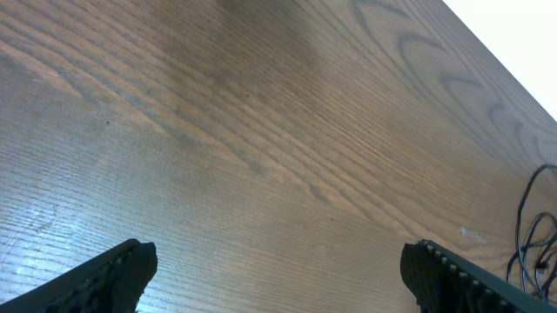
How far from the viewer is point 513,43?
17.87 inches

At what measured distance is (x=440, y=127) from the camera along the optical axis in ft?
1.424

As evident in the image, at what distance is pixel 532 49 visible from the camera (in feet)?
1.481

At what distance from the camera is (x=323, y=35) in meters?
0.333

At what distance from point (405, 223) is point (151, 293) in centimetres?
33.7

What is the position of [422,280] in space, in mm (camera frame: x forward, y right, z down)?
(93, 47, 41)

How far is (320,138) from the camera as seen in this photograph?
339 mm

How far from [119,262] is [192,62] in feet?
0.747

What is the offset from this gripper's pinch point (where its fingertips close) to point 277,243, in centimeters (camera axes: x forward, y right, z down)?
(22.5, -0.3, 6.4)

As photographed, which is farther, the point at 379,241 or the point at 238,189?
the point at 379,241

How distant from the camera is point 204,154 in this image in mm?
280

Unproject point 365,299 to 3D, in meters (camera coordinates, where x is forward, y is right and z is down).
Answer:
(0.384, 0.117, 0.195)

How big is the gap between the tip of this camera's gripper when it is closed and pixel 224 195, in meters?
0.204

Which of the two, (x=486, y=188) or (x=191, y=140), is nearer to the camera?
(x=191, y=140)

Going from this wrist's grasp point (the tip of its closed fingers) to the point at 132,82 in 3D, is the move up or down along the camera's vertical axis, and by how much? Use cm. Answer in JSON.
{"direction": "up", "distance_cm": 10.0}

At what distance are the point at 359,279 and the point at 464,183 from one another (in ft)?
0.826

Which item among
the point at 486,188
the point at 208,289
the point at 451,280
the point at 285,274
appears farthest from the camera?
the point at 486,188

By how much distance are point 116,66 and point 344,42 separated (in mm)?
252

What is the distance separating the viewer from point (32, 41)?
21.8cm

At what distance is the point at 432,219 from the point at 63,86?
48.6 cm

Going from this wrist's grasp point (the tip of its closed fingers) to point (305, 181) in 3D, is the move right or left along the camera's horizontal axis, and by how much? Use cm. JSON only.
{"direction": "right", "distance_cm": 3.1}

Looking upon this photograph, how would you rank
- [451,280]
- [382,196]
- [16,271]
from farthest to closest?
[382,196]
[16,271]
[451,280]

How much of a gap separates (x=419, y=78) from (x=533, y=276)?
1.711ft

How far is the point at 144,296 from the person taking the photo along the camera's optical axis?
0.862 ft

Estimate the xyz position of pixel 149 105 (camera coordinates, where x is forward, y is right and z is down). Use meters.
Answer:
(0.256, -0.120, -0.047)

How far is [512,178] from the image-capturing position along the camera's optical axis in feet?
1.744

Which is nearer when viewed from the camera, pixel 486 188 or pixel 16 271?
pixel 16 271
